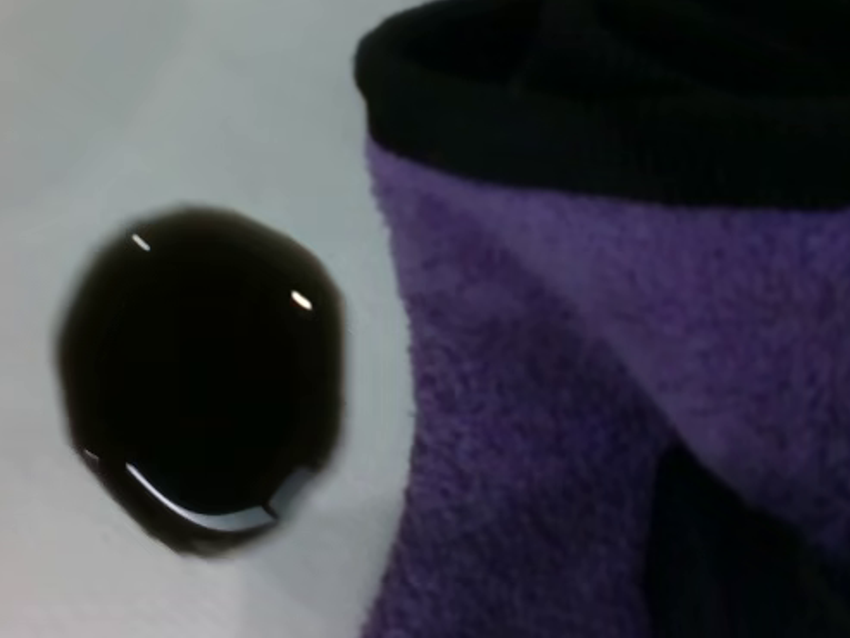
(1) Which would a vertical shutter slit moving right-to-left across the frame expose last, the rag or the glossy stain?
Solution: the glossy stain
(2) From the camera's view, does putting your hand on the left side of the rag and pushing move the rag toward the glossy stain?
Solution: no
